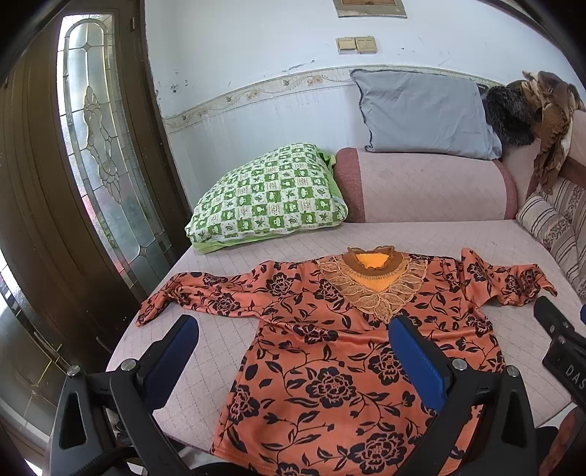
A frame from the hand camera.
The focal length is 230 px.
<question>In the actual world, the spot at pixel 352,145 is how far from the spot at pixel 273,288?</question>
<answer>762 mm</answer>
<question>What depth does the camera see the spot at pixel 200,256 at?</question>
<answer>729 mm</answer>
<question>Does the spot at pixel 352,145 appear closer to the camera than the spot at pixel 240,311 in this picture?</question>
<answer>no</answer>
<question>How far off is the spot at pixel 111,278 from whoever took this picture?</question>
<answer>713 mm</answer>
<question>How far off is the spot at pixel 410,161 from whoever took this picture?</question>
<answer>700 mm</answer>
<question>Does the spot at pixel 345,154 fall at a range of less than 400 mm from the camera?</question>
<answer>no</answer>
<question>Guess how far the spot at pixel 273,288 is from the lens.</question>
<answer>519 mm</answer>
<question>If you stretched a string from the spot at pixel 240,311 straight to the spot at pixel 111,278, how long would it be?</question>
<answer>683 mm</answer>
